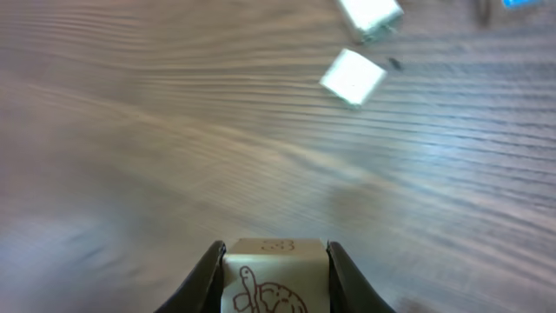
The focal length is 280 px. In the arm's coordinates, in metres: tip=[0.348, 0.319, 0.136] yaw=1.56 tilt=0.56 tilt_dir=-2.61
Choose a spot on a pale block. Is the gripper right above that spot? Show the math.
Pale block: at (274, 268)
Spot straight below the gripper: (274, 258)
Gap right in the picture ≈ 0.003 m
Gap up in the picture ≈ 0.001 m
Picture right, in the arm's axes = (cos(yaw), sin(yaw)) = (cos(1.56), sin(1.56)) = (0.011, 1.000)
Picture up, in the arm's axes = (-sin(yaw), cos(yaw)) = (-1.000, 0.011)
Move = gap right * picture right + gap up * picture up = 0.003 * (0.011, 1.000) + 0.001 * (-1.000, 0.011) = (-0.001, 0.003) m
New position = tip + move = (0.348, 0.319) + (-0.001, 0.003) = (0.347, 0.322) m
Length of the move = sqrt((-0.001)^2 + 0.003^2) = 0.003 m
Lined up (within 0.02 m)? 0.003 < 0.02, so yes
